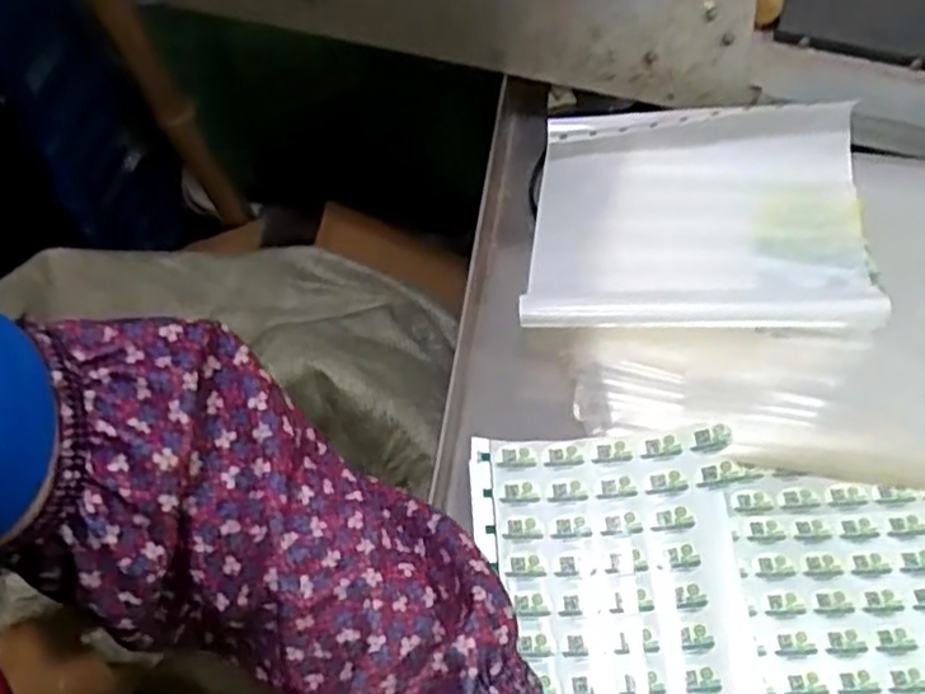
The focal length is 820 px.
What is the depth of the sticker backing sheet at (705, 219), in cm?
56.3
